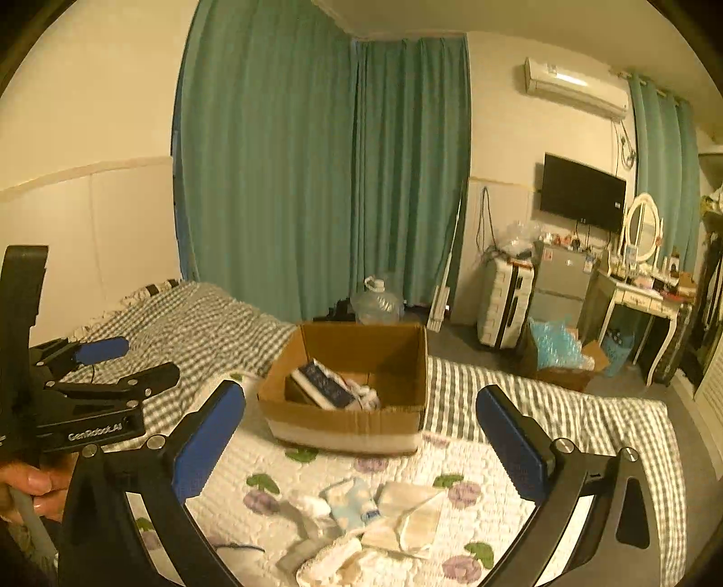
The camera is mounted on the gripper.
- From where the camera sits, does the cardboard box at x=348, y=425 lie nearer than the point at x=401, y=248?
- Yes.
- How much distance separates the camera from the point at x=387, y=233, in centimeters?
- 221.7 cm.
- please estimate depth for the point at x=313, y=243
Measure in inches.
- 71.2 in.
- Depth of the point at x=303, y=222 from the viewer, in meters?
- 1.652 m.
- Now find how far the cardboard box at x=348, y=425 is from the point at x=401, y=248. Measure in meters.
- 2.011 m.
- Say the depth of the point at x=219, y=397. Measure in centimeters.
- 8.8 cm.
